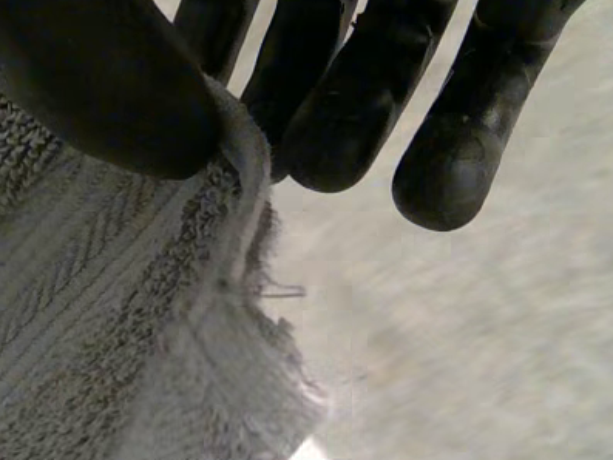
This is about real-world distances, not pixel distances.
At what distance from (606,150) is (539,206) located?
3.20 inches

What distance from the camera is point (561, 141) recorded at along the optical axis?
2.107 feet

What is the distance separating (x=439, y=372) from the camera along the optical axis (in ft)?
2.299

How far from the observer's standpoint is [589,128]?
63.5 centimetres

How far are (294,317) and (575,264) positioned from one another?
31.2 centimetres

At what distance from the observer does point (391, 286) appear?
0.705 m

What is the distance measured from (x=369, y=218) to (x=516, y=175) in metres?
0.160

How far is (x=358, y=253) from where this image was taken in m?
0.711

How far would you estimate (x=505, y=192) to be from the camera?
2.170 feet

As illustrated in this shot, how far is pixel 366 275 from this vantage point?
0.711m

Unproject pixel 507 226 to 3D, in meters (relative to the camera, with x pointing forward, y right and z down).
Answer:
(0.665, 0.210, -0.004)

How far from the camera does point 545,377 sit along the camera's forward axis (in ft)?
2.201

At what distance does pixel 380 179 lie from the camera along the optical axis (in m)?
0.693

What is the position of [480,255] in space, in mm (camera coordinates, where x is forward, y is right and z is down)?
(675, 186, 27)

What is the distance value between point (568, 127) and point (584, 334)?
0.213 m

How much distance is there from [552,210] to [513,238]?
0.047 meters

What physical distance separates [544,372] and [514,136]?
0.828 feet

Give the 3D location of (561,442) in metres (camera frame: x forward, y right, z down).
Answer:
(0.674, 0.270, 0.227)
